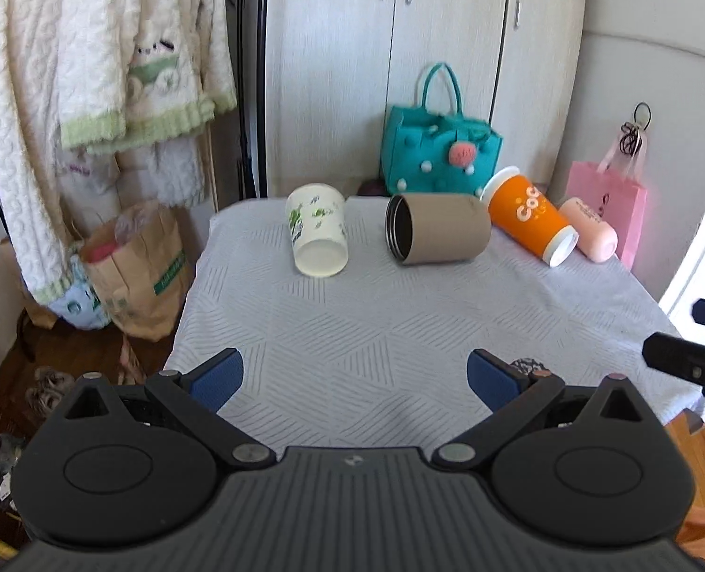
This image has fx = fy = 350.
Question: What's the depth to the table at pixel 394,337?
Answer: It's 30.1 centimetres away.

Question: Give me the depth of the brown paper bag at pixel 136,271.
Answer: About 80.7 centimetres.

Question: Can you tell how far point 291,317 is from the camera?
Answer: Looks like 31.0 centimetres.

Question: Not the pixel distance, the real one: how far is the teal felt bag at pixel 441,147 from the brown paper bag at pixel 136,271?
Answer: roughly 85.1 centimetres

Question: I need to know: is point 61,290 nearer the camera than the pink paper bag at pixel 610,211 is? Return a boolean.
Answer: True

Question: Can you see whether the pink cup at pixel 589,229 or the teal felt bag at pixel 441,147 is farther from the camera?
Answer: The teal felt bag.

Question: In the actual world, the table at pixel 394,337 is how far from the pink paper bag at pixel 610,211?
Answer: My estimate is 92.4 centimetres.

Question: I want to know how far point 388,193 is from the camera.
Answer: Depth: 90.8 centimetres.

